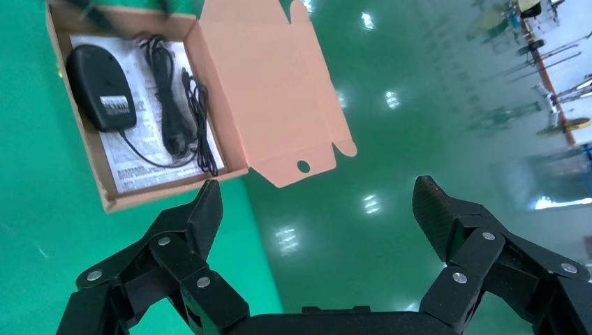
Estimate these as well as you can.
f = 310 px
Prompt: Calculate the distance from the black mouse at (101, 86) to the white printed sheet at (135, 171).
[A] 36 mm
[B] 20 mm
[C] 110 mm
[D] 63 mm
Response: [C] 110 mm

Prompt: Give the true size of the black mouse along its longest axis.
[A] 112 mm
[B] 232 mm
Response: [A] 112 mm

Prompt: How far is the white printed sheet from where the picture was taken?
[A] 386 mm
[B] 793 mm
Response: [A] 386 mm

